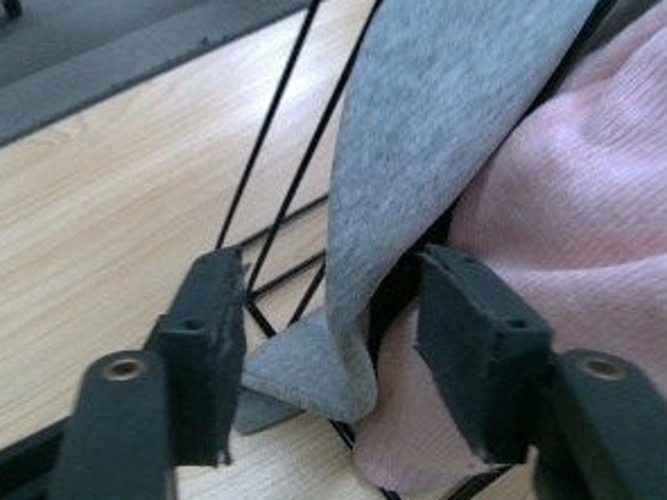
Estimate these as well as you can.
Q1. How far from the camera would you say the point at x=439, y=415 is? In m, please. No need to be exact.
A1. 0.14m

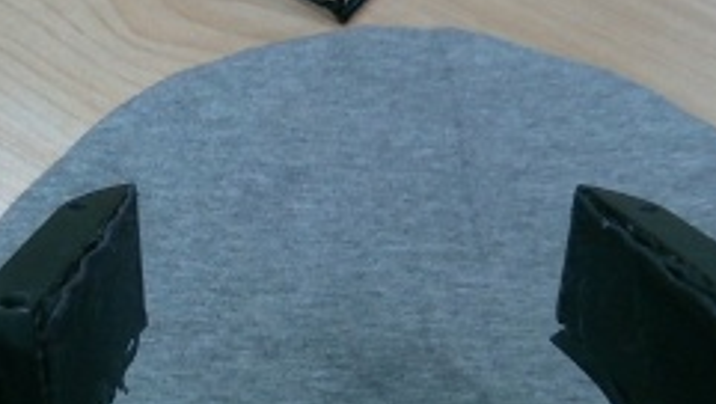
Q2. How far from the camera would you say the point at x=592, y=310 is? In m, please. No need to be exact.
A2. 0.10m

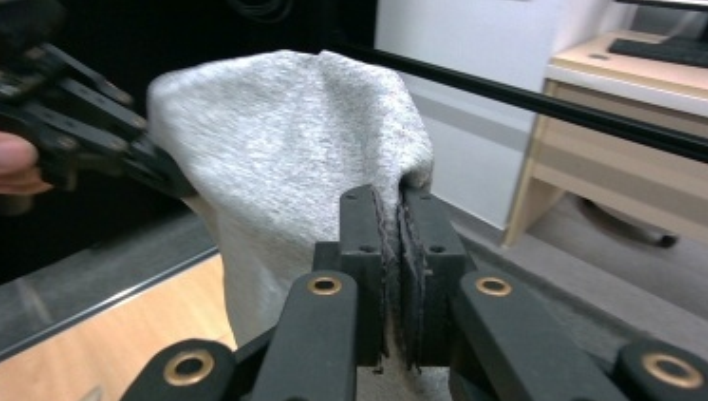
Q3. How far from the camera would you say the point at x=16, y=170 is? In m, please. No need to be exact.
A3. 0.20m

